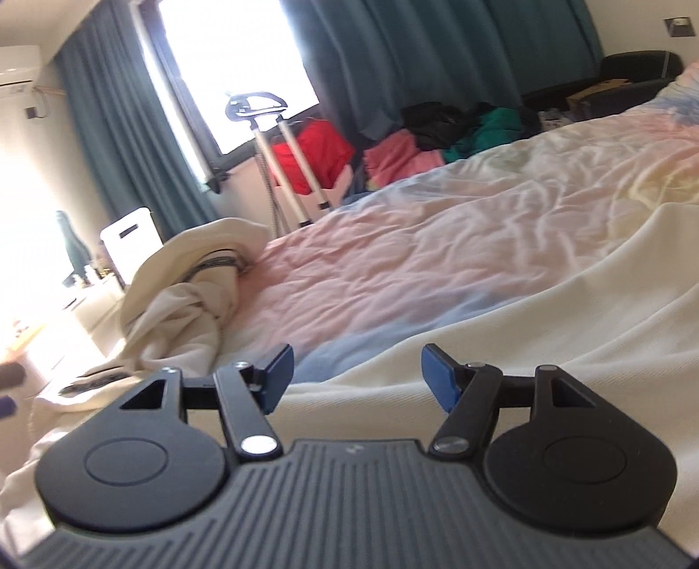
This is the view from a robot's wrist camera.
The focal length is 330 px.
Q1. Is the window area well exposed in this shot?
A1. No, the window is blown out to bright white.

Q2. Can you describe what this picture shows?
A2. A black gripper faces a bed with pastel-patterned bedding and cream fabric, with a pile of clothes, a telescoping handle and a curtained window behind it.

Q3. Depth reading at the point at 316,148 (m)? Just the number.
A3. 1.228

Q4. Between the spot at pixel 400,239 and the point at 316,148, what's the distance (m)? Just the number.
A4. 0.949

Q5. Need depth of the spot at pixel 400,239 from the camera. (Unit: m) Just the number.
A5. 0.432

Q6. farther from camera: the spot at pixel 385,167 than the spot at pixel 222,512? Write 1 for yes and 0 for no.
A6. 1

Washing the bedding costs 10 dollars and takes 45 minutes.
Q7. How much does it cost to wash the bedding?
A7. Washing the bedding costs 10 dollars.

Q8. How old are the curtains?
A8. Can't tell from a photo.

